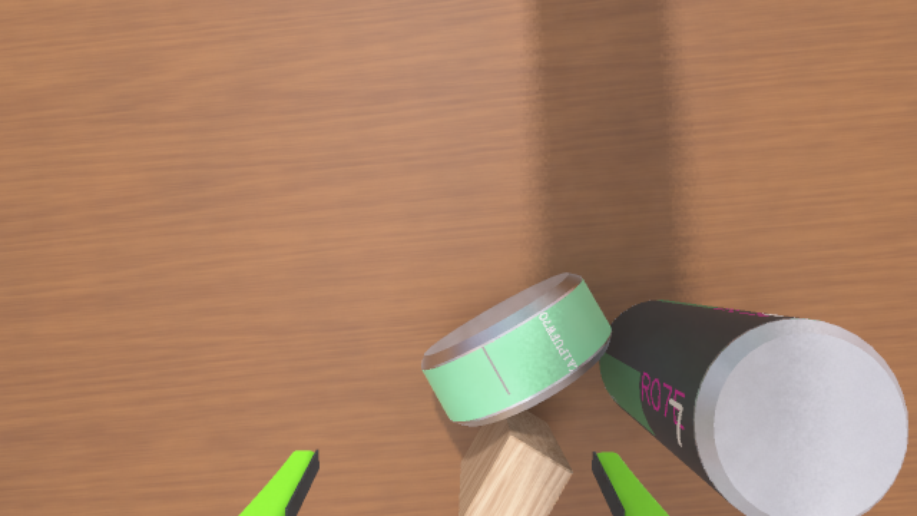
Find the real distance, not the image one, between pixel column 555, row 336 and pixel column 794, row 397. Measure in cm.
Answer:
~7.8 centimeters
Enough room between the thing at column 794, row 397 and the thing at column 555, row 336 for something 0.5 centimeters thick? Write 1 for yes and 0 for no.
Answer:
1
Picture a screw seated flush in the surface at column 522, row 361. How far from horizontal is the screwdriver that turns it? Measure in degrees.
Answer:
~88 degrees
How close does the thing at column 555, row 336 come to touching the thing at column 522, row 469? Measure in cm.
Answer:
~0.9 centimeters
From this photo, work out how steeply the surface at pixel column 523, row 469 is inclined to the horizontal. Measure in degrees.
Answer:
~0 degrees
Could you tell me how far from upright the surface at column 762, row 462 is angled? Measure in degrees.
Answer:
~90 degrees
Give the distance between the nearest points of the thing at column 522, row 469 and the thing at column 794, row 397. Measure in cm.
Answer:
~3.7 centimeters
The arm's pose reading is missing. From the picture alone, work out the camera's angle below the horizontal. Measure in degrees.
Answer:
~88 degrees
